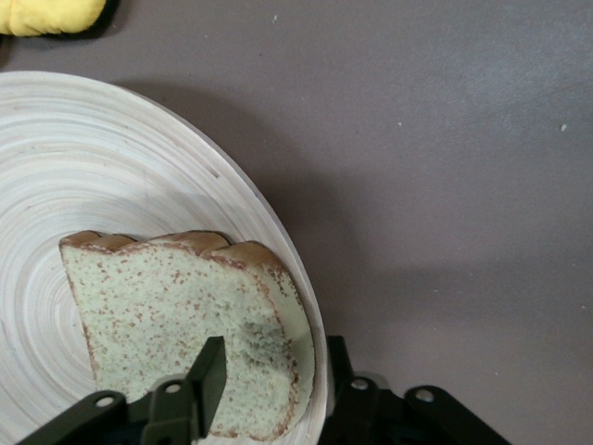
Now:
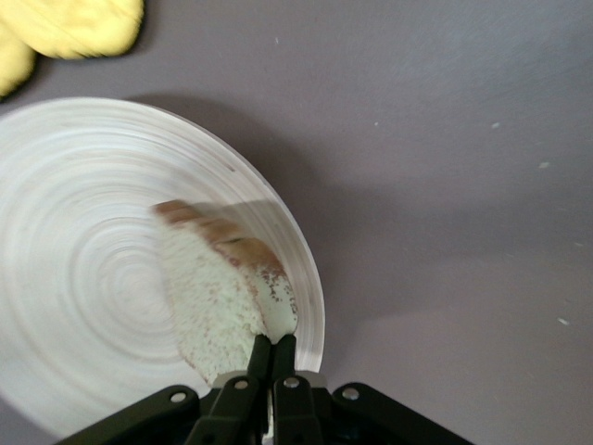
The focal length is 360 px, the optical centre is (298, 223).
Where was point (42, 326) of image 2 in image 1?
out of view
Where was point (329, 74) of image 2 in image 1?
[344, 59]
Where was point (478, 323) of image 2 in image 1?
[537, 395]
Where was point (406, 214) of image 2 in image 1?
[439, 242]
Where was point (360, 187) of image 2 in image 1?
[380, 205]
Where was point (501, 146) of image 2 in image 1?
[573, 156]
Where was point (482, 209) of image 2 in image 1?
[544, 240]
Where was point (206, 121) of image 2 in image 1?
[190, 117]
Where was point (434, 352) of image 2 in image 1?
hidden
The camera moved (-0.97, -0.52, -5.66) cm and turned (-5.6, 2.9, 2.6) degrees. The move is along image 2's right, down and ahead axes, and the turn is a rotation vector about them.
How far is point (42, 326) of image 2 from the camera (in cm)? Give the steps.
Same point in image 1: out of view, so can't triangulate
Estimated depth: about 29.5 cm
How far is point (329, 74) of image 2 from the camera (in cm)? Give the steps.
Same point in image 1: (344, 59)
Lens distortion: small
Corrected for the turn = (344, 59) rotated by (5.6, -2.9, -2.6) degrees = (319, 14)
Parallax in y = 14 - 74 = -60 px
Pixels from centre = 14 - 223 = -209 px
Depth = (focal length * move down - pixels from centre * move ahead) / parallax = (360 * (-0.52) - (-209) * (-5.66)) / (-60) = (-187.2 - 1182.94) / (-60) = -1370.14 / (-60) = 22.8 cm
